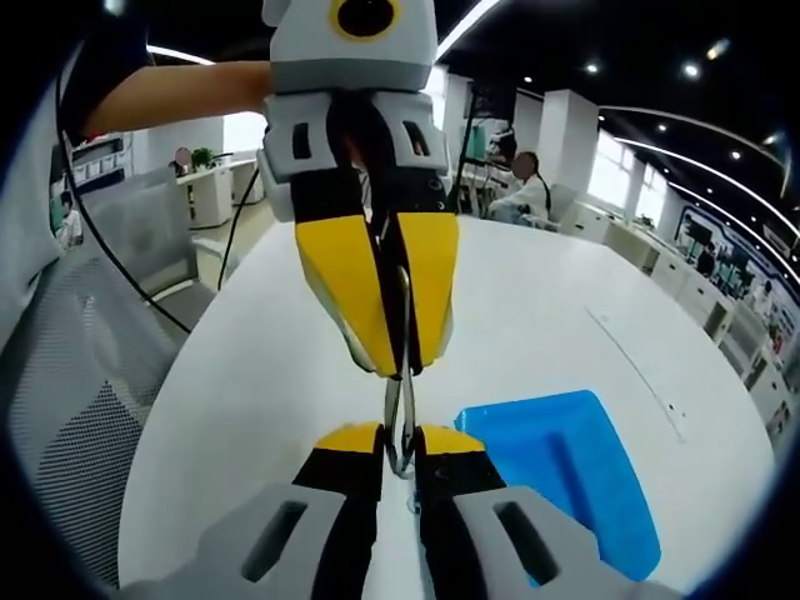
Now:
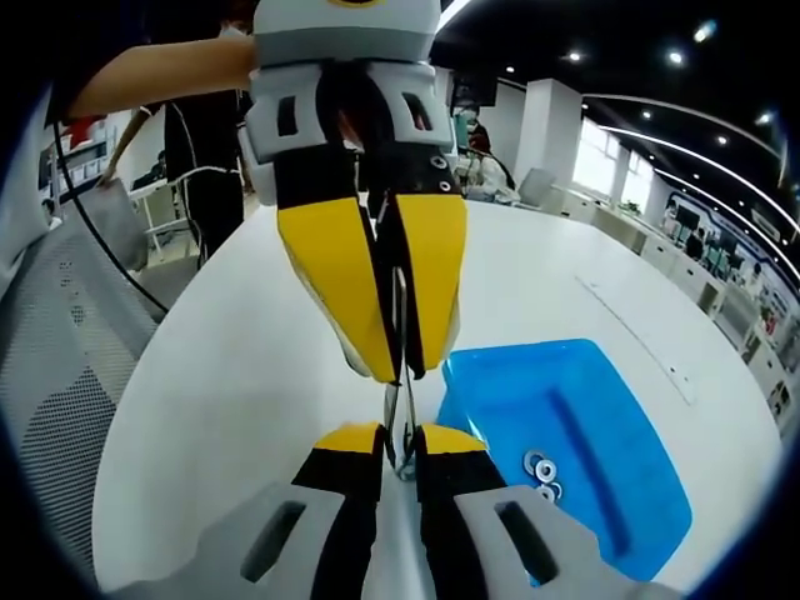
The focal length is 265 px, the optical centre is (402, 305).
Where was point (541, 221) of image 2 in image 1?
[556, 244]
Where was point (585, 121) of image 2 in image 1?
[601, 133]
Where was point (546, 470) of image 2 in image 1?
hidden
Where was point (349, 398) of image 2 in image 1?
hidden
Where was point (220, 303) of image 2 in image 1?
[240, 328]
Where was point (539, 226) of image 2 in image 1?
[553, 250]
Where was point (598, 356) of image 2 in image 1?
[596, 407]
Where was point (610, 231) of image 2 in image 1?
[622, 250]
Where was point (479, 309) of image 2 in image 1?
[491, 346]
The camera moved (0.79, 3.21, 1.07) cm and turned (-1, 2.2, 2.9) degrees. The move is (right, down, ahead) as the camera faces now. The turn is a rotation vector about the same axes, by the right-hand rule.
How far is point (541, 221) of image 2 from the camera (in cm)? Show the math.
Match in image 1: (556, 244)
Lens distortion: too large to triangulate
Estimated depth ≈ 68.0 cm
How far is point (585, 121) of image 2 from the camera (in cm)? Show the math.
Match in image 1: (601, 133)
Lens distortion: too large to triangulate
Estimated depth ≈ 313.7 cm
